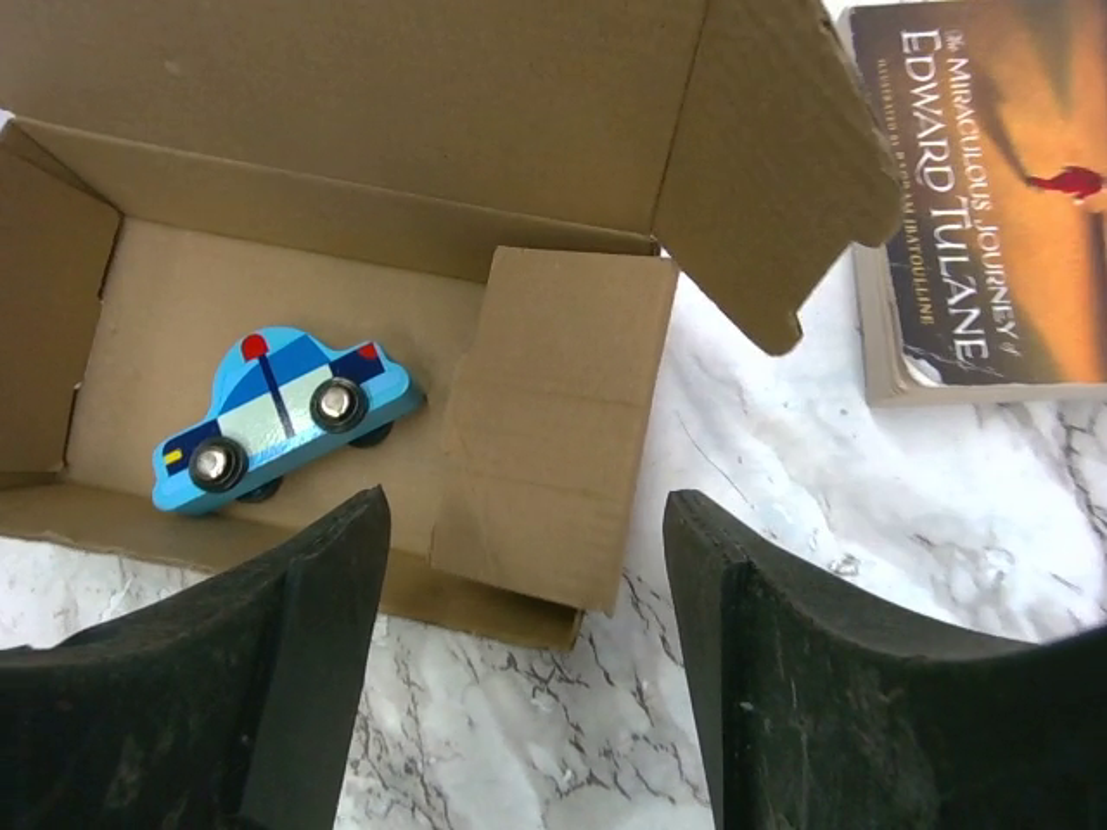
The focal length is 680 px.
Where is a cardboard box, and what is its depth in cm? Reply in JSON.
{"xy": [452, 182], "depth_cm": 16.6}
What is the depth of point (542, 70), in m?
0.13
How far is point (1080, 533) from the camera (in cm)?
20.4
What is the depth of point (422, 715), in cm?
20.7
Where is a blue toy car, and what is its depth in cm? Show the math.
Position in the image: (294, 398)
Opposite edges: (154, 467), (385, 353)
Size in pixels = √((385 - 154)² + (467 - 353)²) = 258 px
Actual size ≈ 7.5 cm
Depth = focal length × actual size / size in pixels = 680 × 7.5 / 258 = 19.8 cm
